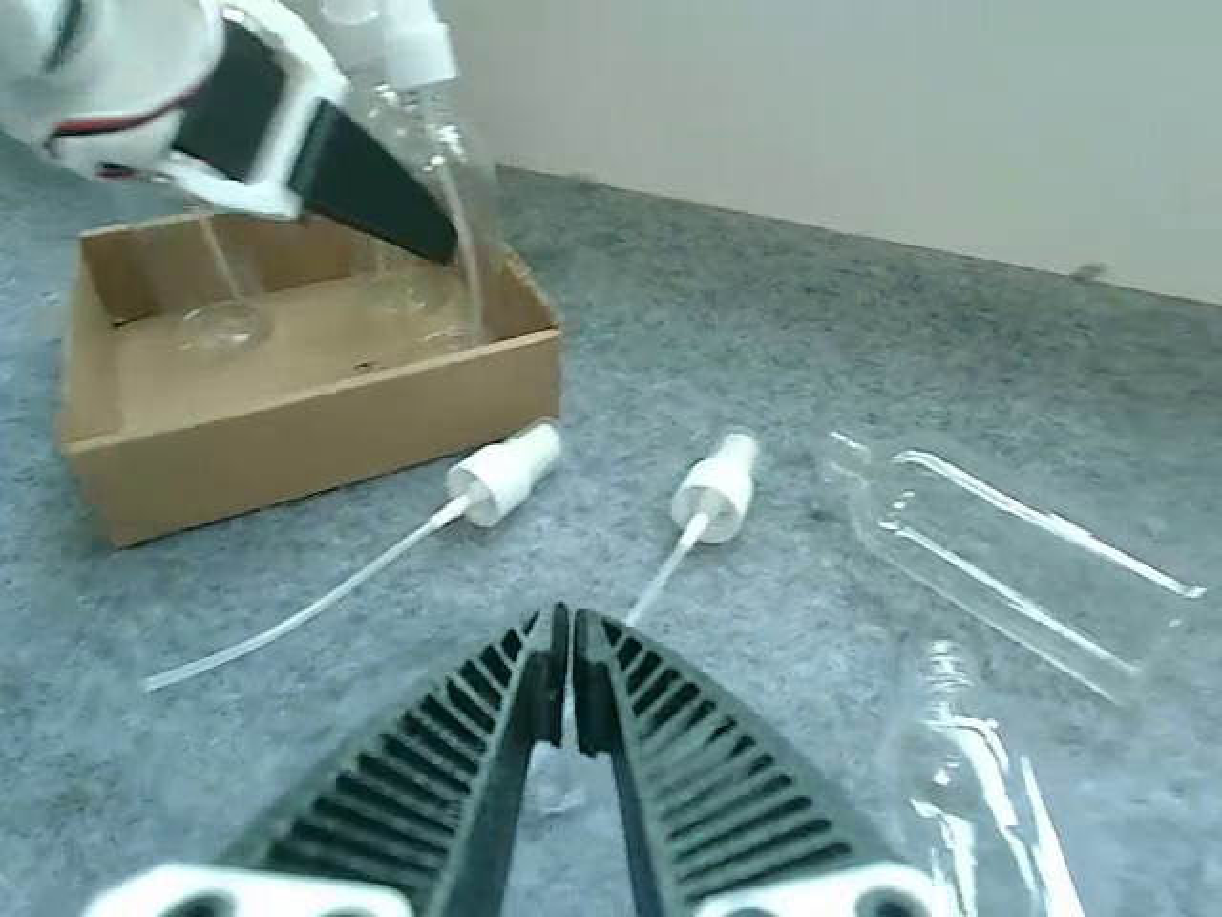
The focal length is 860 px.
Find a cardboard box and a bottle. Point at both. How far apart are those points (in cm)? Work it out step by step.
Cardboard box: at (176, 438), depth ≈ 25.5 cm
Bottle: at (1083, 602), depth ≈ 26.2 cm
Gap in the image plane ≈ 27.6 cm
Depth gap = 26.2 - 25.5 = 0.7 cm
Straight-line distance = sqrt(gap in the image plane^2 + depth gap^2) = sqrt(27.6^2 + 0.7^2) = 27.6 cm
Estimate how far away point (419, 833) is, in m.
0.082
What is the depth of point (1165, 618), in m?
0.257
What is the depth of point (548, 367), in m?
0.302
